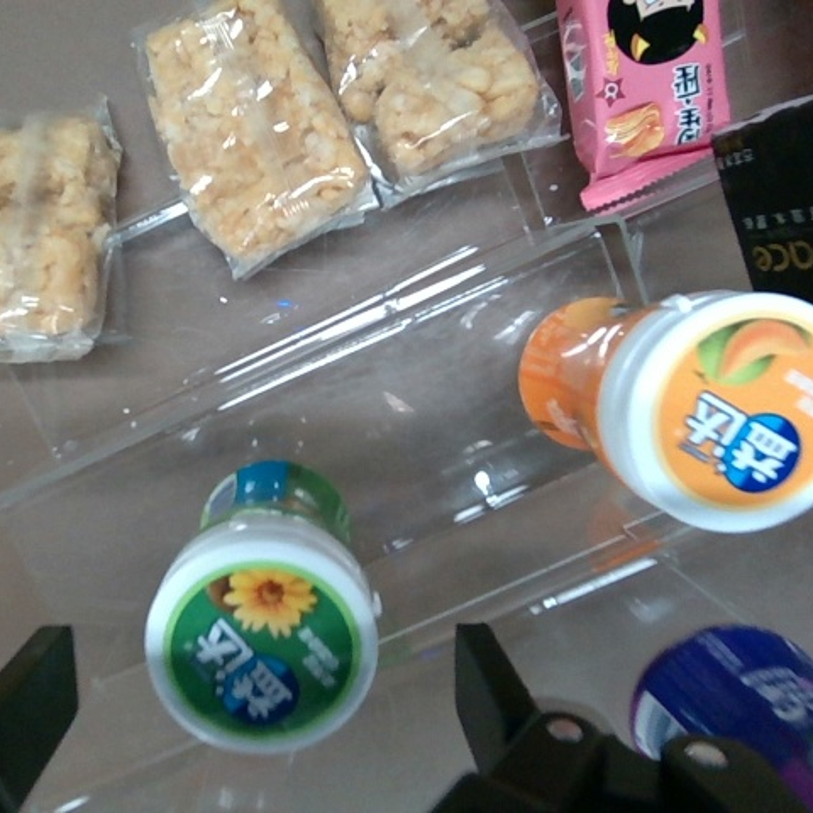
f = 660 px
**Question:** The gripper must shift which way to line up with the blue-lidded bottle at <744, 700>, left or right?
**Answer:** right

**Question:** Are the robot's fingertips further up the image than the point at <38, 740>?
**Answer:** Yes.

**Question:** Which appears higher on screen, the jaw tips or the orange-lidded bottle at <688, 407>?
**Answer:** In the photo, the orange-lidded bottle at <688, 407> appears higher than the jaw tips.

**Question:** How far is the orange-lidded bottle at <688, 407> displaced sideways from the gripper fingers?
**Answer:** Maybe 9.2 cm to the right.

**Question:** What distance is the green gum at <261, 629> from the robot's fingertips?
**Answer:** roughly 0.6 cm

